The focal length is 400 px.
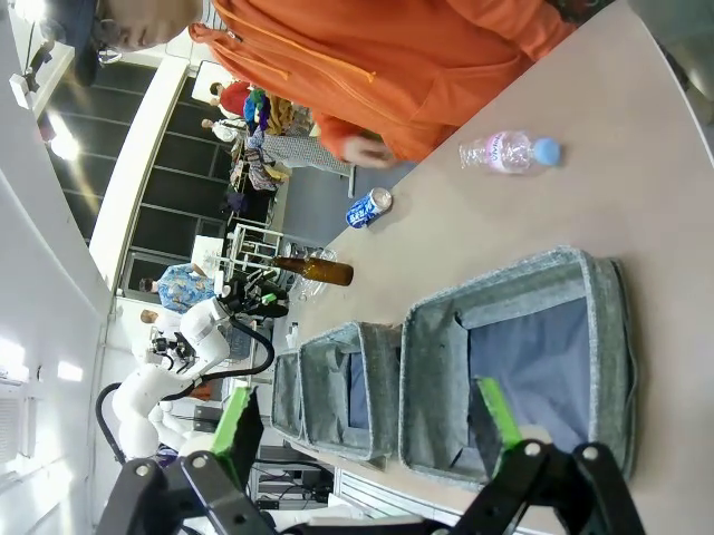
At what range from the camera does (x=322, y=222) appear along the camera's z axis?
4.05m

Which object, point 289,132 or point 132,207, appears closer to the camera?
point 289,132

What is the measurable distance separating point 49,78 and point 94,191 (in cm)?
191.0

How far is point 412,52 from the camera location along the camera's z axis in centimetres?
52.2

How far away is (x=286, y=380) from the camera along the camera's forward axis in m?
1.13

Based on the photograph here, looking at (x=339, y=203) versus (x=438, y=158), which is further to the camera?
(x=339, y=203)

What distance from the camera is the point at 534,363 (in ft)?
1.35

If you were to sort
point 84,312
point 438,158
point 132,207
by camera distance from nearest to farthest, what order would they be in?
point 438,158, point 84,312, point 132,207

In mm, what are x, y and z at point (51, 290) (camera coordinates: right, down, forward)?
(-2901, 156, 3032)

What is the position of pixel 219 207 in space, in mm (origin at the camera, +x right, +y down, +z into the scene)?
(-2317, -1104, 6384)

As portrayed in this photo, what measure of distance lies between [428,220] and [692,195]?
45.4cm

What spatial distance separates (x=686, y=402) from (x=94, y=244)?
6515mm

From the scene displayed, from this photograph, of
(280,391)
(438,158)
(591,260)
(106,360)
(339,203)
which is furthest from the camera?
(106,360)

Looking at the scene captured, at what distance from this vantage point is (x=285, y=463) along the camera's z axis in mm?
2338

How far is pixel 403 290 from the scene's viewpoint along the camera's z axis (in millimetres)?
725

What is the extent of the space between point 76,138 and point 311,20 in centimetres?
654.6

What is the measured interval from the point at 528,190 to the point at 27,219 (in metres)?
3.34

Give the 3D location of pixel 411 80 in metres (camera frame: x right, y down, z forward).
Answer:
(0.081, -0.293, 0.558)

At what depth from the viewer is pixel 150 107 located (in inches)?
227.04

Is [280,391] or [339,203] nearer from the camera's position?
[280,391]

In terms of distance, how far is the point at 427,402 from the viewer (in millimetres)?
518

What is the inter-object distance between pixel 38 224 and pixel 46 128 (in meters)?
3.30

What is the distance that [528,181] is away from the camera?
0.47 meters
